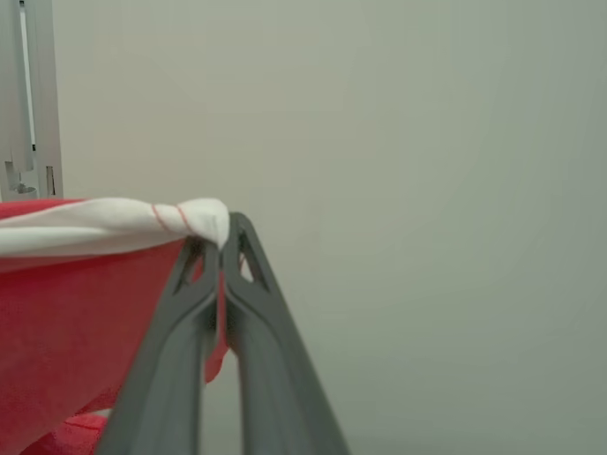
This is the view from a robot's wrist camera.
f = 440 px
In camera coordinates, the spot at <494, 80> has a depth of fifty-two centimetres.
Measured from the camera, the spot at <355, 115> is fifty centimetres away.
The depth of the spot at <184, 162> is forty-eight centimetres.
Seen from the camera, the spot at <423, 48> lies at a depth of forty-nine centimetres.
